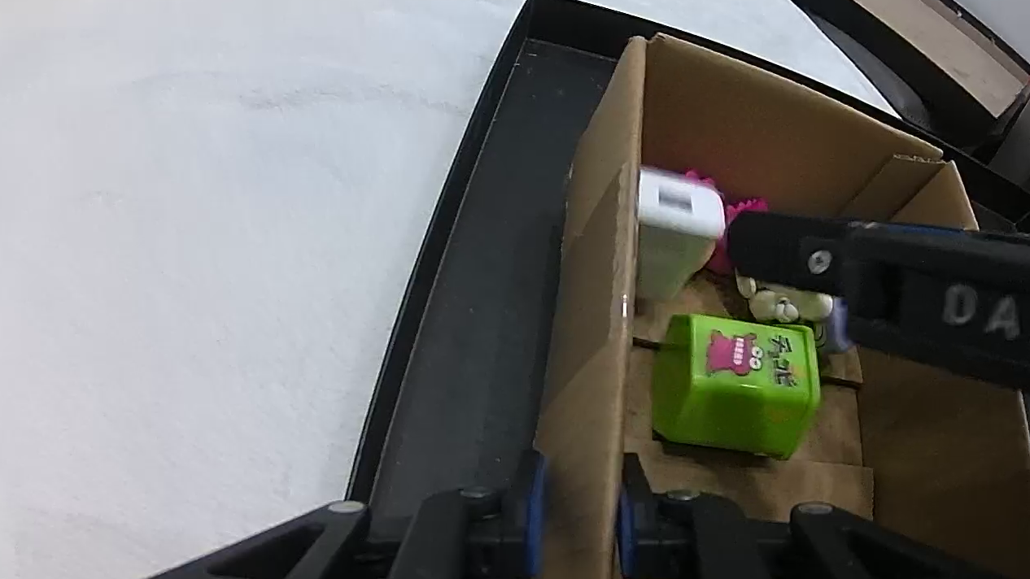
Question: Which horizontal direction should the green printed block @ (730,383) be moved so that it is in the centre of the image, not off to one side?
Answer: left

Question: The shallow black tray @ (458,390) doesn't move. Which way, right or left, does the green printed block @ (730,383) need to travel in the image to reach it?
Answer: left

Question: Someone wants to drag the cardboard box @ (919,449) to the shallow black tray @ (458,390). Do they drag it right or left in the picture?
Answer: left

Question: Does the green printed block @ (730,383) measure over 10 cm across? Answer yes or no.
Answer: no

